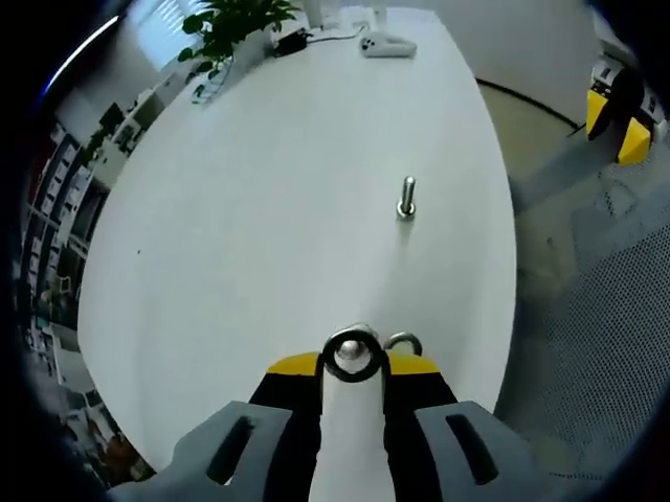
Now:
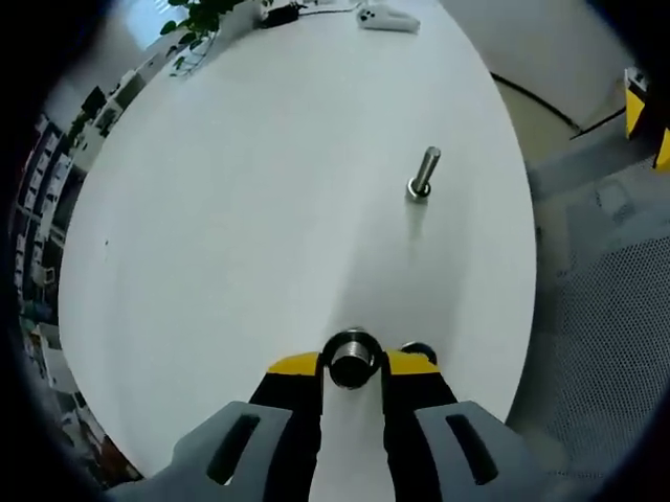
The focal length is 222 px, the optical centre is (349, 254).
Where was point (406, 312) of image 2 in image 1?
[397, 312]
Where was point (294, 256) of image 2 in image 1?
[306, 268]
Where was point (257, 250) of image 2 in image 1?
[276, 264]
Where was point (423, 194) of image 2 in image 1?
[409, 213]
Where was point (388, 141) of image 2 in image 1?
[383, 169]
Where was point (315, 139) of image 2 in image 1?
[322, 171]
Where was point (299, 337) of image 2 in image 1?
[310, 333]
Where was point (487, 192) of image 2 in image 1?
[470, 207]
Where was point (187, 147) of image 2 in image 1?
[212, 176]
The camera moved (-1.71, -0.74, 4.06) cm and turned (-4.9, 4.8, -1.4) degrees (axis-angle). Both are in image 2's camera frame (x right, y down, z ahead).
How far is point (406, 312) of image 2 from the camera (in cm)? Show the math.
Match in image 1: (397, 312)
Lens distortion: small
Corrected for the turn = (397, 312) rotated by (4.9, -4.8, 1.4) degrees = (376, 292)
Disparity in x = 376 - 406 = -30 px
Pixels from centre = 376 - 349 = 27 px
Depth = (focal length × move right - pixels from centre × move ahead) / disparity = (222 × (-1.71) - 27 × 4.06) / (-30) = (-379.62 - 109.62) / (-30) = -489.24 / (-30) = 16.3 cm
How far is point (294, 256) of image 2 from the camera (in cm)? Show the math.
Match in image 1: (306, 268)
Lens distortion: small
Corrected for the turn = (306, 268) rotated by (4.9, -4.8, 1.4) degrees = (286, 248)
Disparity in x = 286 - 294 = -8 px, too small to triangulate
Depth by eye ≈ 17.6 cm
